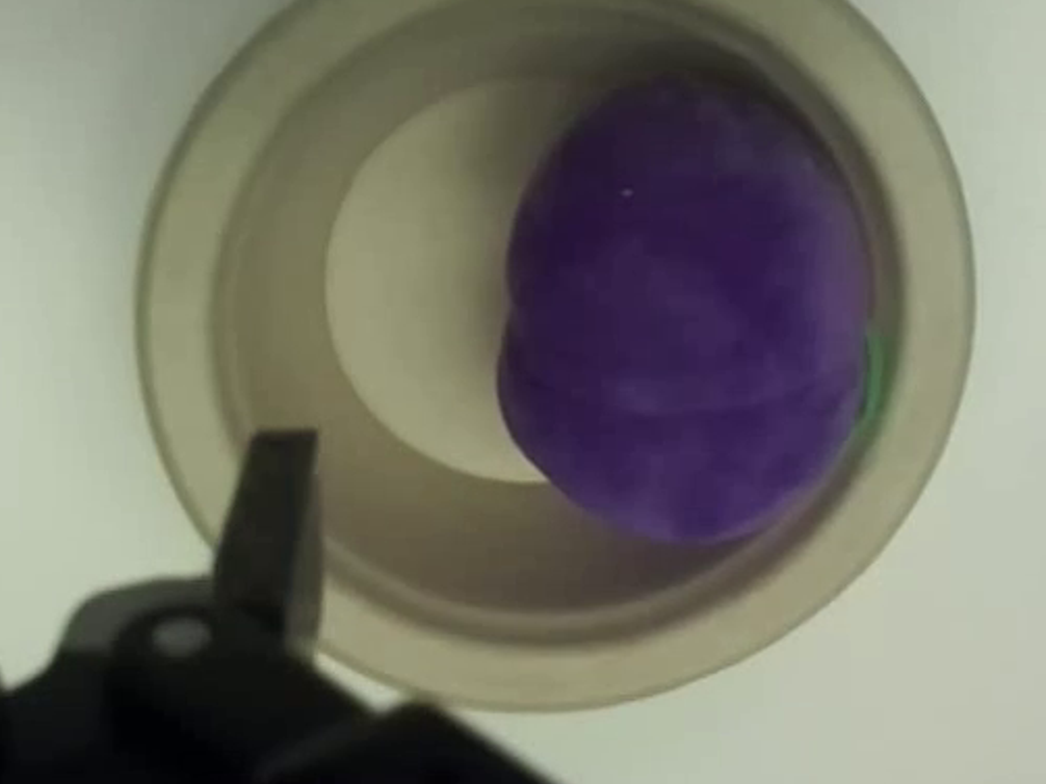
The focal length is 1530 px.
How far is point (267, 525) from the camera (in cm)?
13.4
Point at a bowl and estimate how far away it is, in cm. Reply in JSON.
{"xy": [412, 300], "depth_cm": 31.8}
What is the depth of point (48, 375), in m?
0.32
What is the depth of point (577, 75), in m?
0.30
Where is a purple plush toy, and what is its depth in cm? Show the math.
Position in the image: (689, 310)
Edge pixels: (663, 544), (714, 75)
Size in pixels = √((714 - 663)² + (544 - 75)²) = 472 px
Actual size ≈ 8.6 cm
Distance from the camera = focal length · actual size / size in pixels = 1530 · 8.6 / 472 = 27.9 cm
